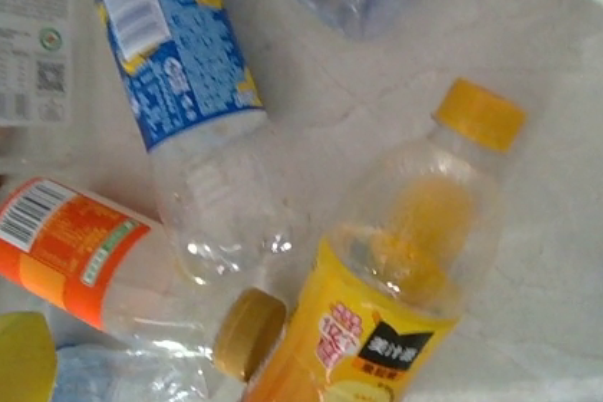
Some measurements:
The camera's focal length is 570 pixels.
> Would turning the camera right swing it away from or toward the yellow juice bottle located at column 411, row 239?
toward
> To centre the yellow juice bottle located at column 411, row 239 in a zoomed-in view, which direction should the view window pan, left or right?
right
